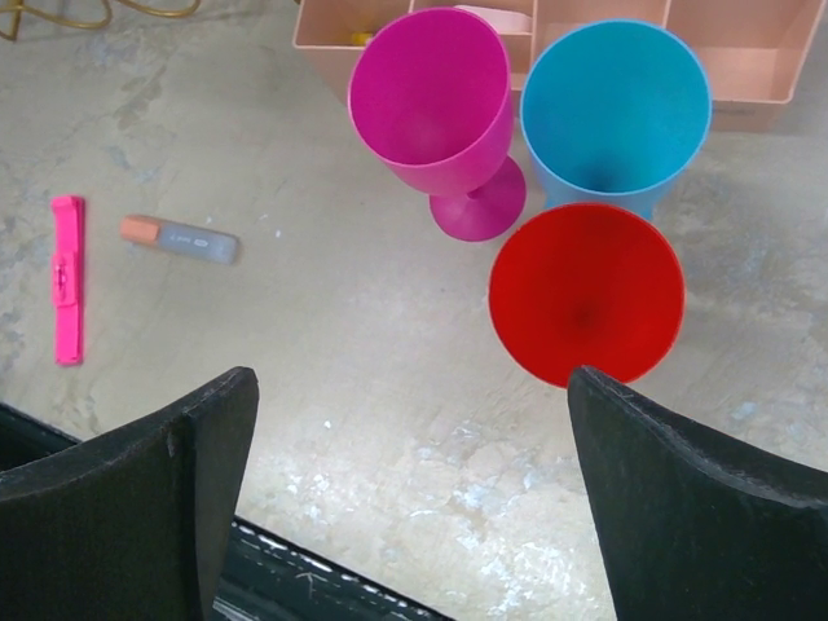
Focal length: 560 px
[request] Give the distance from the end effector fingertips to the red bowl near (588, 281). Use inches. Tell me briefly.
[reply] The red bowl is 6.8 inches away.
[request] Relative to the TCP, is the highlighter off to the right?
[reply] no
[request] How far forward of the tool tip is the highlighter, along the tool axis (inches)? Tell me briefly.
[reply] The highlighter is 11.3 inches ahead.
